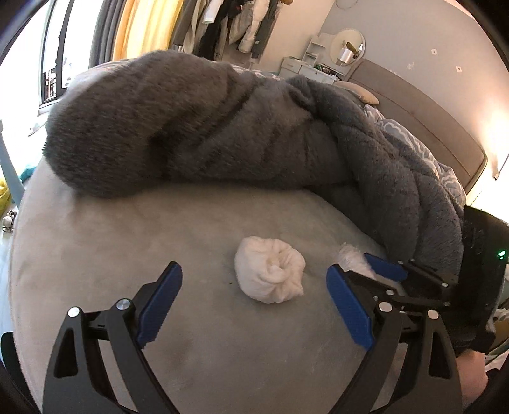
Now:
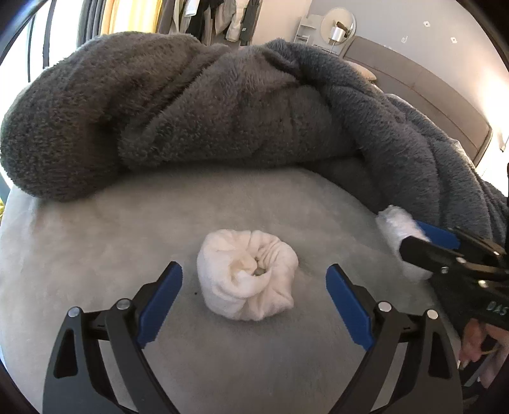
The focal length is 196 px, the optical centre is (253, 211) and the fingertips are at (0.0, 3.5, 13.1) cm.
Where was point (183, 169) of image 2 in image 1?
[213, 182]
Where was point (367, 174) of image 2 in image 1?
[361, 200]
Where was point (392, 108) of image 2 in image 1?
[388, 146]
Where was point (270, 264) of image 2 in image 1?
[285, 264]
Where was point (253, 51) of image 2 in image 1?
[281, 89]
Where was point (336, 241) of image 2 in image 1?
[332, 252]
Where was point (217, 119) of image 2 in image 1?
[255, 151]
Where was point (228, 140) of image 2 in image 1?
[259, 167]
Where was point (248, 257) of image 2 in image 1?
[275, 257]
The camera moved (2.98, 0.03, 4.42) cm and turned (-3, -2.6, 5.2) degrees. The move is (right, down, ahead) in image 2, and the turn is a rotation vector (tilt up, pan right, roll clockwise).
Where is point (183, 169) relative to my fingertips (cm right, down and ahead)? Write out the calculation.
Same point in image 1: (213, 182)
Lens distortion: too large to triangulate
Depth by eye: about 18.4 cm
Right of the camera: about -7.0 cm
Down from the camera: about -4.3 cm
Offset = (right, down, depth) - fingertips = (-7.0, -4.3, 18.4) - (0.0, 3.5, 13.1) = (-7.0, -7.8, 5.3) cm
Between the fingers? no
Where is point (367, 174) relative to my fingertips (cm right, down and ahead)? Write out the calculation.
Same point in image 1: (361, 200)
Lens distortion: too large to triangulate
Depth by eye: about 21.1 cm
Right of the camera: about 14.3 cm
Down from the camera: about -4.6 cm
Offset = (right, down, depth) - fingertips = (14.3, -4.6, 21.1) - (0.0, 3.5, 13.1) = (14.3, -8.1, 8.0) cm
Between the fingers? no
